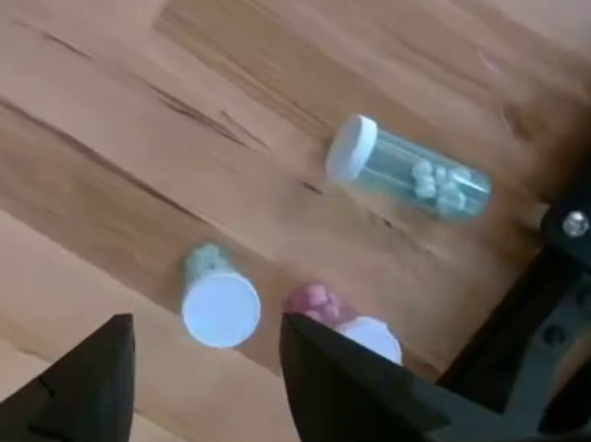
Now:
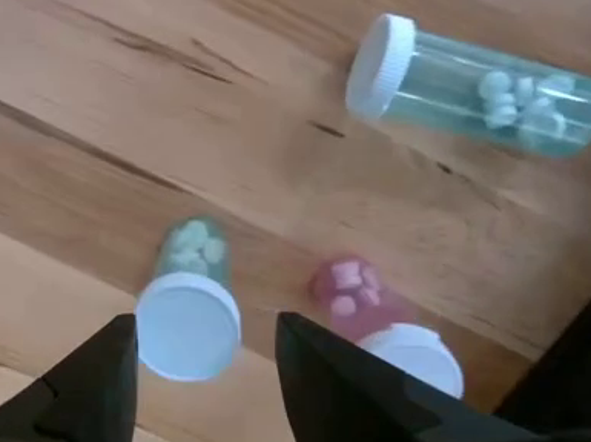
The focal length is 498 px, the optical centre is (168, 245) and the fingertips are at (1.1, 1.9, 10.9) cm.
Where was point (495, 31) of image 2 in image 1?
[423, 135]
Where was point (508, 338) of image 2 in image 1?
[426, 353]
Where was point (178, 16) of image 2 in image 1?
[213, 93]
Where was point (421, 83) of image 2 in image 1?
[378, 163]
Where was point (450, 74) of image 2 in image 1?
[396, 159]
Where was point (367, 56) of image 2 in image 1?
[342, 140]
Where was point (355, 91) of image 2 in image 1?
[333, 163]
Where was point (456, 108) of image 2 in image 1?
[398, 182]
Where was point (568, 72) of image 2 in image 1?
[467, 168]
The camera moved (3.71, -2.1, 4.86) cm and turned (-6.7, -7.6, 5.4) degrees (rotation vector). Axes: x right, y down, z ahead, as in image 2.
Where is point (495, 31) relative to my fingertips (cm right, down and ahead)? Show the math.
Same point in image 1: (423, 135)
Lens distortion: small
With the camera's turn undone = (423, 135) rotated by (6.7, 7.6, -5.4) degrees = (509, 30)
Shift in x = 509 - 495 = 14 px
Pixels from centre = 509 - 168 = 341 px
Depth = (focal length * move right - pixels from centre * move ahead) / shift = (498 * 3.71 - 341 * 4.86) / 14 = (1847.58 - 1657.26) / 14 = 190.32 / 14 = 13.6 cm
Right of the camera = (x - centre x) * depth / focal length = (495 - 168) * 13.6 / 498 = 8.9 cm
Down from the camera = (y - centre y) * depth / focal length = (31 - 245) * 13.6 / 498 = -5.8 cm
From the fingertips = (right, down, depth) - fingertips = (8.9, -5.8, 13.6) - (1.1, 1.9, 10.9) = (7.8, -7.7, 2.7) cm
Between the fingers? no
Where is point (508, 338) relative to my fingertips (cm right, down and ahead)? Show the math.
Same point in image 1: (426, 353)
Lens distortion: small
With the camera's turn undone = (426, 353) rotated by (6.7, 7.6, -5.4) degrees = (518, 270)
Shift in y = 270 - 338 = -68 px
Pixels from centre = 270 - 245 = 25 px
Depth = (focal length * move down - pixels from centre * move ahead) / shift = (498 * (-2.1) - 25 * 4.86) / (-68) = (-1045.8 - 121.5) / (-68) = -1167.3 / (-68) = 17.2 cm
Right of the camera: about 11.9 cm
Down from the camera: about 3.2 cm
From the fingertips = (right, down, depth) - fingertips = (11.9, 3.2, 17.2) - (1.1, 1.9, 10.9) = (10.8, 1.3, 6.3) cm
Between the fingers? no
